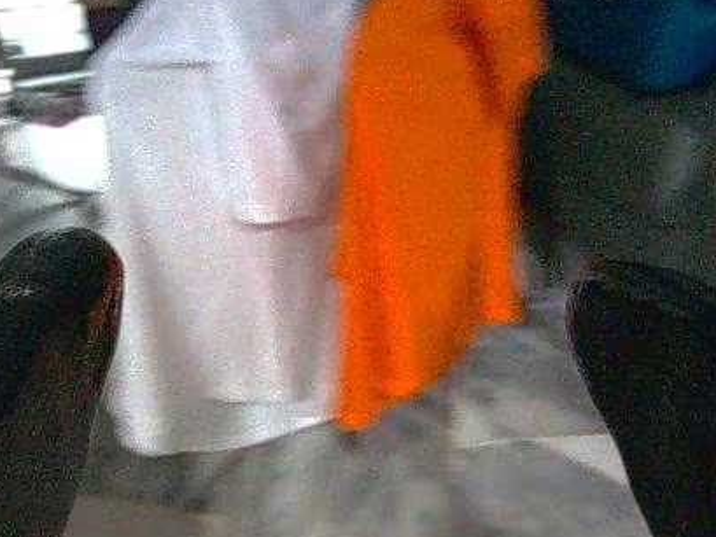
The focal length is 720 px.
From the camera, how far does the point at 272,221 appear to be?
2.385 ft

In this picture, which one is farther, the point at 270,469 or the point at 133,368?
the point at 270,469

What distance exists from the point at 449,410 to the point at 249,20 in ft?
2.286

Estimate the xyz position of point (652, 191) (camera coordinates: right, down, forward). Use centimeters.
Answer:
(44.7, -11.8, 111.7)

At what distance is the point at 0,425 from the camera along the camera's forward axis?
61mm

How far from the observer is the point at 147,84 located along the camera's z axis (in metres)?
0.621

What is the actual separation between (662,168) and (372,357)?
60.6 centimetres

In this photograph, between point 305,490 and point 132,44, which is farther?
point 305,490

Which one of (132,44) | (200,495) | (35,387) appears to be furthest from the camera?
(200,495)

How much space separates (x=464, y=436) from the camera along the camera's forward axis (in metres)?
1.084

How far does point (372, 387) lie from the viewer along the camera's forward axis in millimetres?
748

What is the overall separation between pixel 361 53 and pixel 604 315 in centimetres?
56.3

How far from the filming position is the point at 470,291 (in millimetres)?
864

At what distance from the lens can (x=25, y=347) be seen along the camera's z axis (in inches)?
2.65

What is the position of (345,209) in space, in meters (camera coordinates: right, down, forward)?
(-0.013, -0.056, 0.673)

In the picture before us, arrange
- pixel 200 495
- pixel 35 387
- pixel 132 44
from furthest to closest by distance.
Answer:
pixel 200 495, pixel 132 44, pixel 35 387

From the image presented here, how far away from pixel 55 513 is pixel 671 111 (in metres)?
1.128

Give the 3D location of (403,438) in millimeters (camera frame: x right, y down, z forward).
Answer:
(65, 255, 1083)

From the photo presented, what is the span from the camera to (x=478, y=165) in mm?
806

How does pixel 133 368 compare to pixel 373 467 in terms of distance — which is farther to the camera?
pixel 373 467

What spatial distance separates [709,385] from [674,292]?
15 millimetres

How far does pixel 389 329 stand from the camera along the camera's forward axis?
0.750 m

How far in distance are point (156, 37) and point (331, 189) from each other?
0.804 feet
